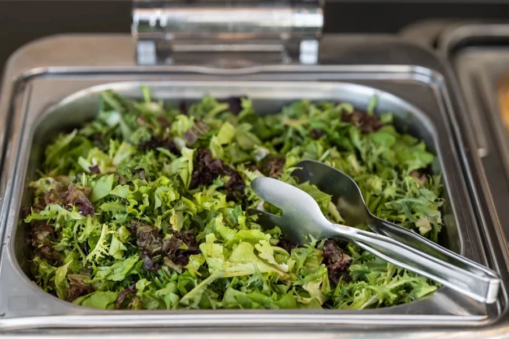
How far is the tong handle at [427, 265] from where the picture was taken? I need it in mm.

~611mm

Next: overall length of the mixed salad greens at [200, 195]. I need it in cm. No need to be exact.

~32cm

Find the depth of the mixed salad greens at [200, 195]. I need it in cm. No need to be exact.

~69cm

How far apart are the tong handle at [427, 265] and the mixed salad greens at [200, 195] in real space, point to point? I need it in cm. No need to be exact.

~19cm

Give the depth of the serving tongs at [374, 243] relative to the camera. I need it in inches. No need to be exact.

~25in

